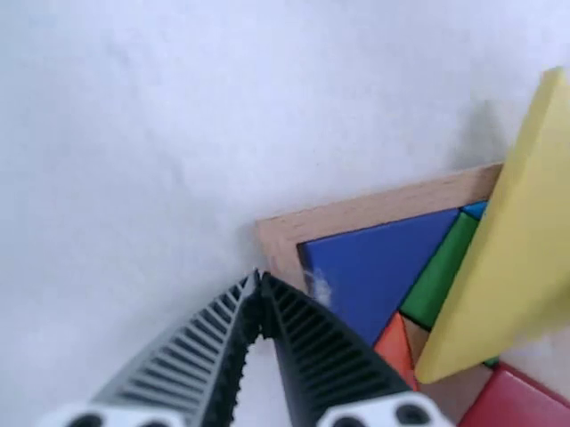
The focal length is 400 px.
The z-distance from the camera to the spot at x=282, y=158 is 4.7 inches.
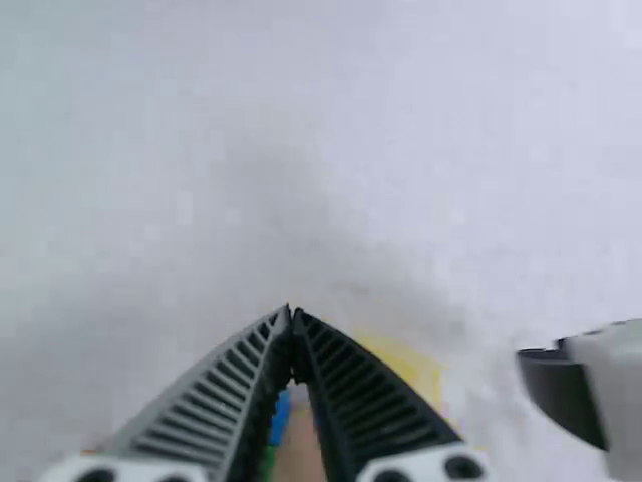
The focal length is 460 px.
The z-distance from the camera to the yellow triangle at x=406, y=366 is 7.8 inches.
